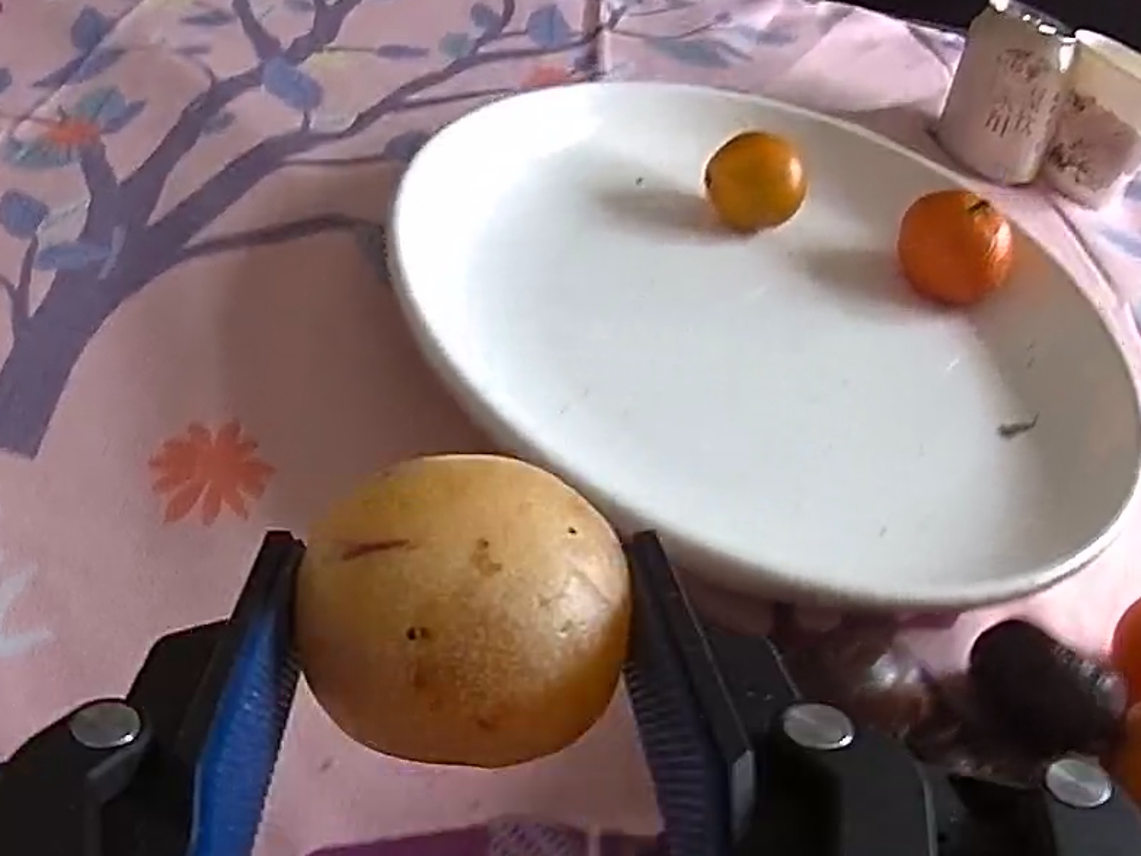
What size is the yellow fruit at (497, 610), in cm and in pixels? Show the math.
True size ≈ 4.0 cm
Edge pixels: (296, 610), (627, 610)
Size in pixels = 627 - 296 = 331 px
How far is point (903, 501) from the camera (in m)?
0.230
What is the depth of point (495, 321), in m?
0.267
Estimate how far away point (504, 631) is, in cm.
9.6
